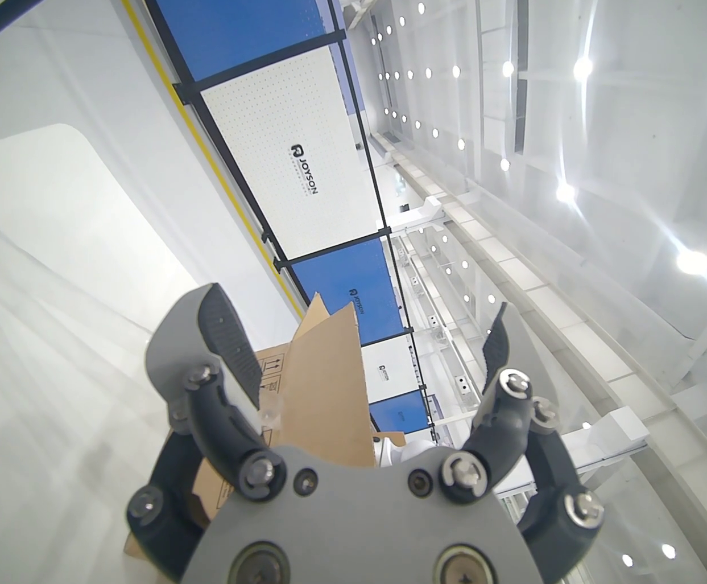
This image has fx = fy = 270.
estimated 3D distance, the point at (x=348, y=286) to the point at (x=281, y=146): 141.9cm
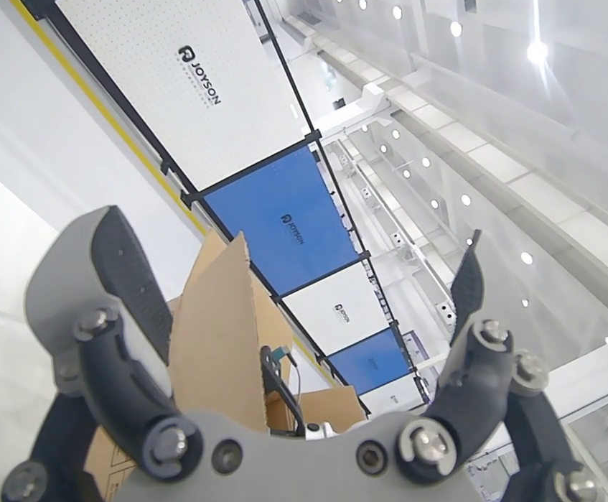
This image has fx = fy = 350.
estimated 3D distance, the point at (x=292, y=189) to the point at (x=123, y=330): 270.4cm
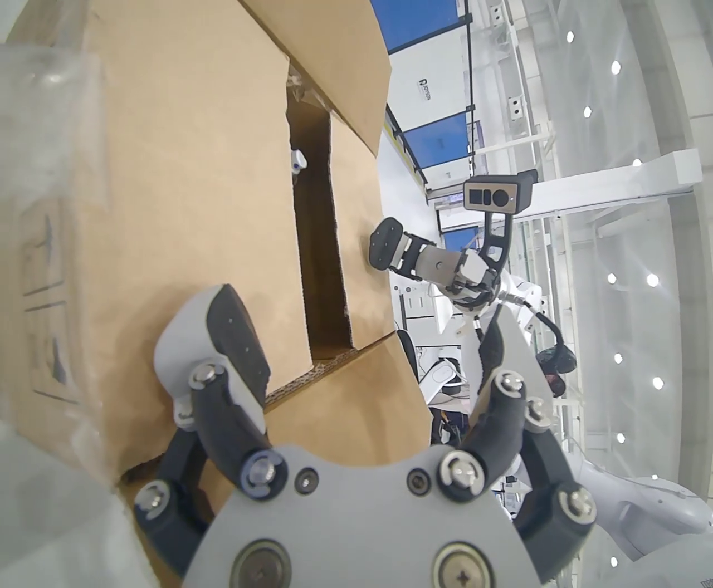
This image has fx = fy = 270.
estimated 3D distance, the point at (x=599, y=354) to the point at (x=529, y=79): 563.1cm
